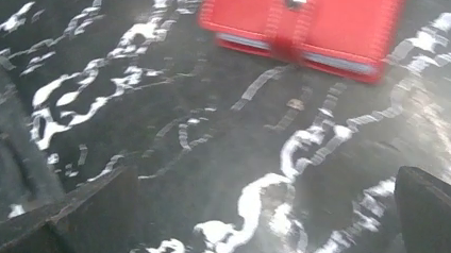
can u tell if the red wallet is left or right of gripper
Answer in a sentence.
With the gripper as reference, the red wallet sits to the right.
